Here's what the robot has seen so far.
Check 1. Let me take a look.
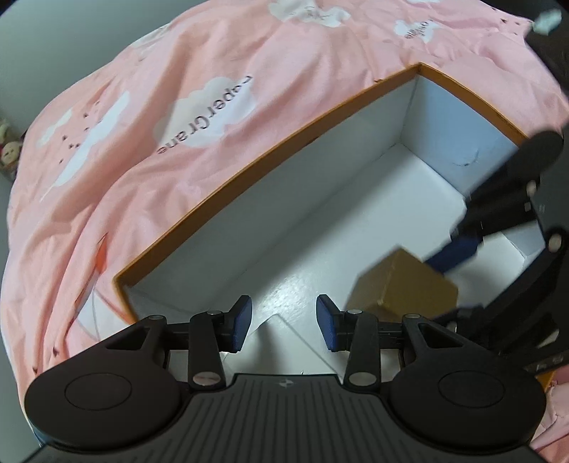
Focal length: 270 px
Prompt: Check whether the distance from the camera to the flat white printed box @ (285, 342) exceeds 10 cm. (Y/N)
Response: Y

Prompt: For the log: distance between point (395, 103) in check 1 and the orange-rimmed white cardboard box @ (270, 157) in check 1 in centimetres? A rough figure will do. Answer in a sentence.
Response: The distance from point (395, 103) in check 1 to the orange-rimmed white cardboard box @ (270, 157) in check 1 is 15 cm.

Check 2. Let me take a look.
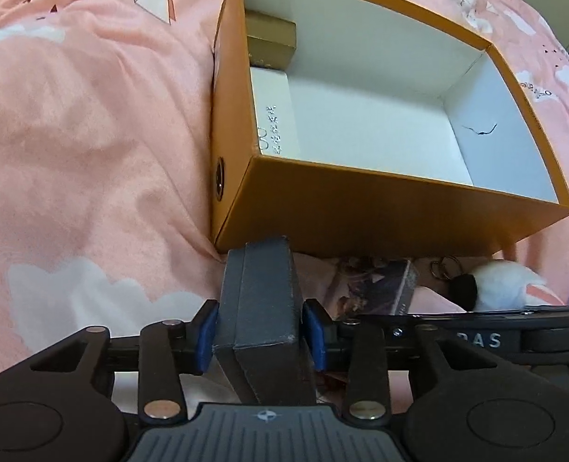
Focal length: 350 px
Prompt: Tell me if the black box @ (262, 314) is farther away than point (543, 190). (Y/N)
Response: N

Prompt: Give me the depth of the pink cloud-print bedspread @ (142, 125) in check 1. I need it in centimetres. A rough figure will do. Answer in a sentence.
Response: The pink cloud-print bedspread @ (142, 125) in check 1 sits 31 cm from the camera.

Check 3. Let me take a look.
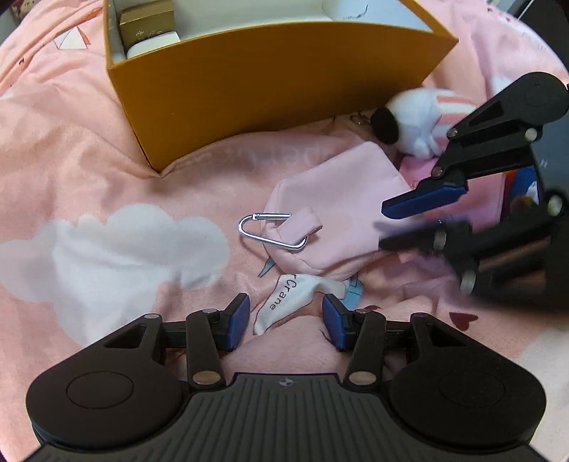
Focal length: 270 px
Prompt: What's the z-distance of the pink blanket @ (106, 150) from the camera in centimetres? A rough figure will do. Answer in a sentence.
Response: Judging by eye, the pink blanket @ (106, 150) is 16 cm from the camera.

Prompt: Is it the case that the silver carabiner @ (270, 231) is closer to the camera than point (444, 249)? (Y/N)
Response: N

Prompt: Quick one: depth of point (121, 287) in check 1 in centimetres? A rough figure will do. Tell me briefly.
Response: The depth of point (121, 287) in check 1 is 13 cm.

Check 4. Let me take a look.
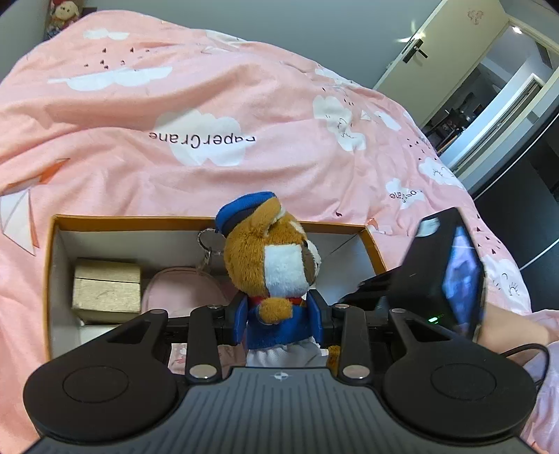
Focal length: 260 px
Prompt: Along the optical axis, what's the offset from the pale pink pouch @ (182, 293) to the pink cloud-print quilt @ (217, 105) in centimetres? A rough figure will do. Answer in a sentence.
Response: The additional distance from the camera to the pink cloud-print quilt @ (217, 105), beyond the pale pink pouch @ (182, 293), is 17 cm.

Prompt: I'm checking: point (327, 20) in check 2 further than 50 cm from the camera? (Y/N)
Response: N

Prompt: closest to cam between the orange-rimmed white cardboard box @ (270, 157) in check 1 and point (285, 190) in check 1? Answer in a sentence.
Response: In the comparison between the orange-rimmed white cardboard box @ (270, 157) in check 1 and point (285, 190) in check 1, the closer to the camera is the orange-rimmed white cardboard box @ (270, 157) in check 1.

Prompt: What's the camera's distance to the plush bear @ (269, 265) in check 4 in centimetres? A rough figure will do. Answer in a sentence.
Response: From the lens, the plush bear @ (269, 265) in check 4 is about 13 cm away.

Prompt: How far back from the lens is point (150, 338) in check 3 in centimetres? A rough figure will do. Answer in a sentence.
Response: The range from the camera to point (150, 338) in check 3 is 8 cm.

